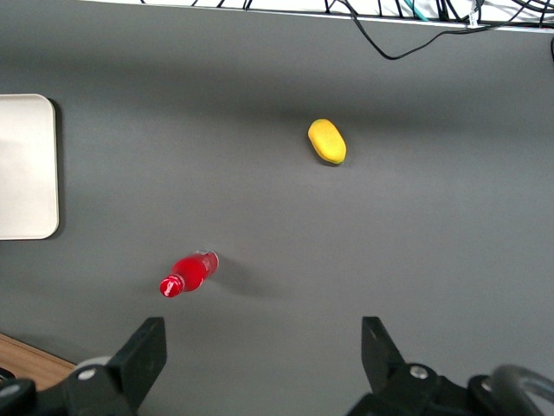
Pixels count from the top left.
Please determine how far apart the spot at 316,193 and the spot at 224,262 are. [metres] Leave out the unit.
0.212
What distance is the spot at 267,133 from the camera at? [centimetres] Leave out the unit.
62.1
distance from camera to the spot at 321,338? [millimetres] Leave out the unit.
645
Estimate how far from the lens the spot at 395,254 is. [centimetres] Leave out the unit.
63.1
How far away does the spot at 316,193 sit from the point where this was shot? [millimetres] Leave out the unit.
625
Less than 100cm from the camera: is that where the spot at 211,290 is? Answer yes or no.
yes
